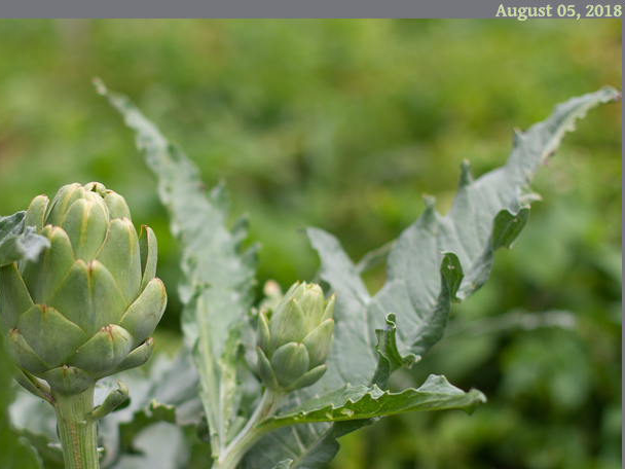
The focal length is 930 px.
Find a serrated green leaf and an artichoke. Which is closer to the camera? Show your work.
Serrated green leaf: at (406, 295), depth: about 52.0 cm
Artichoke: at (82, 291), depth: about 40.3 cm
Comparison: 40.3 < 52.0
Closer: artichoke
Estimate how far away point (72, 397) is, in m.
0.428
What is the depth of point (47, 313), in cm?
40.2
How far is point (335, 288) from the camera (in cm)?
53.3
